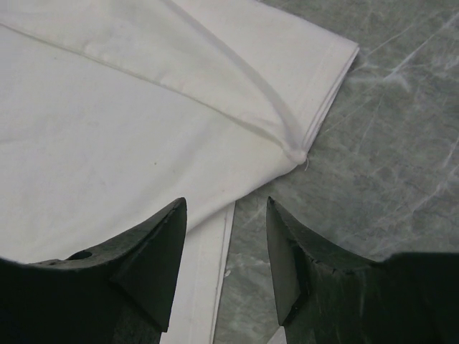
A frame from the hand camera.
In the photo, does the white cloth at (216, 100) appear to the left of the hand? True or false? True
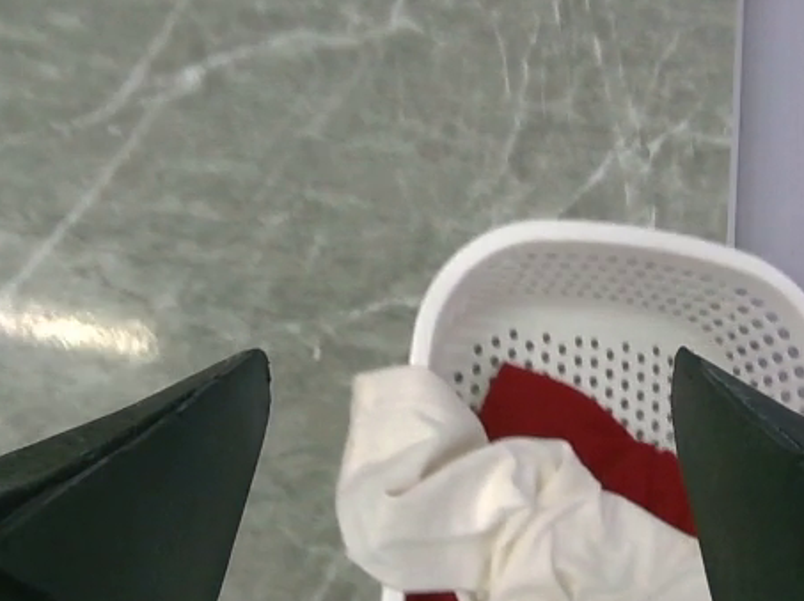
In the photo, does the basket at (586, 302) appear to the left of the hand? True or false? False
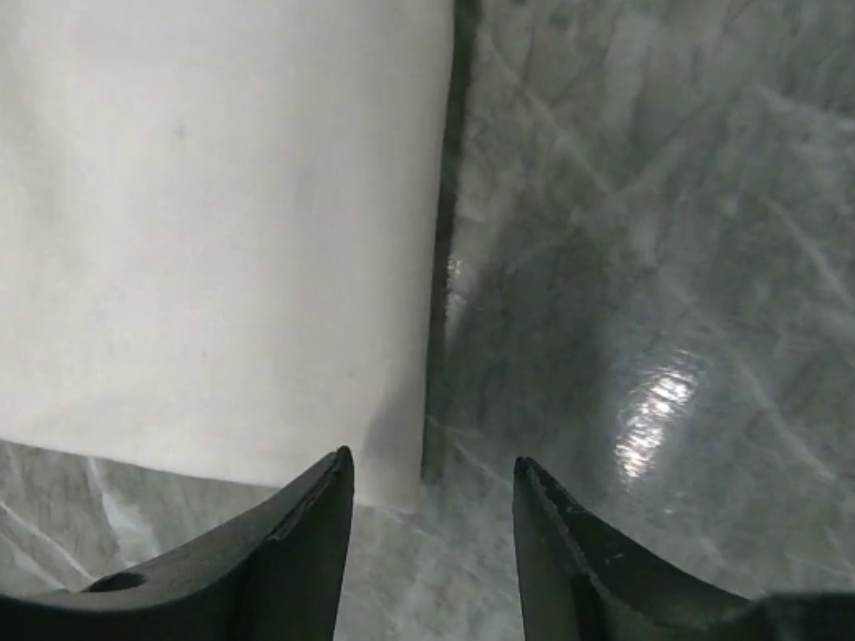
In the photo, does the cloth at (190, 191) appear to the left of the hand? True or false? True
